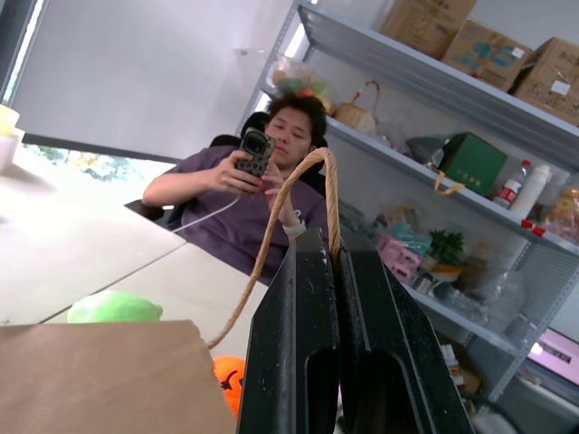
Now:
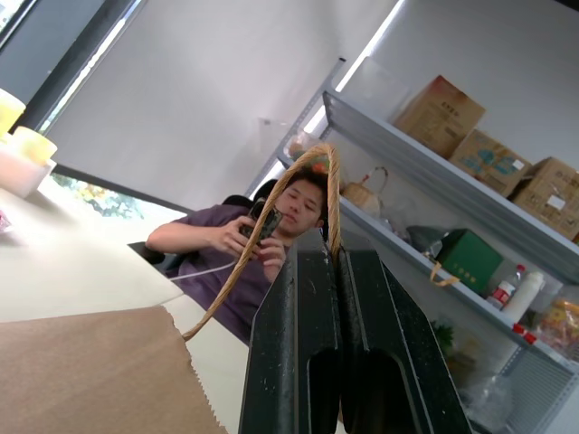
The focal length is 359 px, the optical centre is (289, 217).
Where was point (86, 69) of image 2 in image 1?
[32, 21]
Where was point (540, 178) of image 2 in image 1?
[542, 64]
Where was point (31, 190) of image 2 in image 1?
[5, 164]
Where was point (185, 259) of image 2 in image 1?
[185, 208]
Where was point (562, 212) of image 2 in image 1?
[567, 97]
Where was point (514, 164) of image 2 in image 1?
[513, 52]
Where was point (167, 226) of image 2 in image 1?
[161, 178]
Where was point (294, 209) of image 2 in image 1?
[283, 140]
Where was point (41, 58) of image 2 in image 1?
out of view
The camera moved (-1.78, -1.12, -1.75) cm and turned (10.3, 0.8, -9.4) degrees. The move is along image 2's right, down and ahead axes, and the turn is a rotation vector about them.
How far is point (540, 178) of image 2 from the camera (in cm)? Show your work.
Match in image 1: (542, 64)
Lens distortion: small
Without the rotation = (542, 64) rotated by (-10.3, -0.8, 9.4) degrees = (538, 176)
Parallax in x = 538 − 540 = -2 px, too small to triangulate
Depth by eye ≈ 136.5 cm
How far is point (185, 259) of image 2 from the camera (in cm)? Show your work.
Match in image 1: (185, 208)
Lens distortion: small
Without the rotation = (185, 208) rotated by (-10.3, -0.8, 9.4) degrees = (176, 255)
Parallax in x = 176 − 185 = -9 px, too small to triangulate
Depth by eye ≈ 108.1 cm
